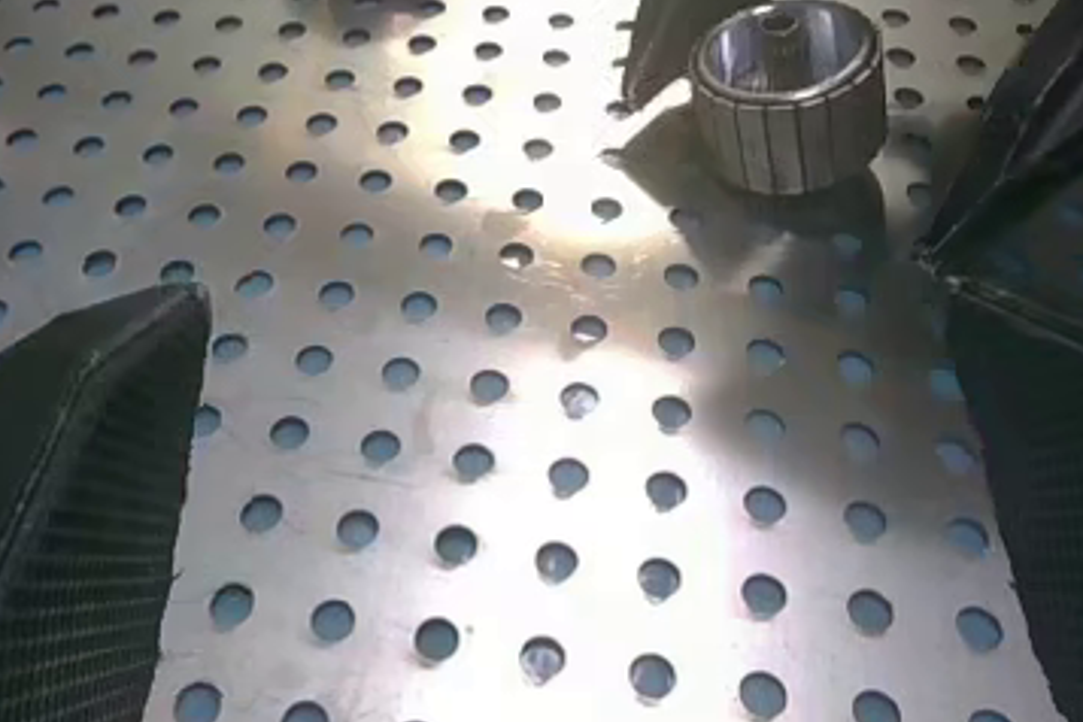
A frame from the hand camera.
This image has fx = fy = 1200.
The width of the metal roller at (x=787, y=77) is 34 mm.
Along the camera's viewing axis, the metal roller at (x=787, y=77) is 222 mm out.
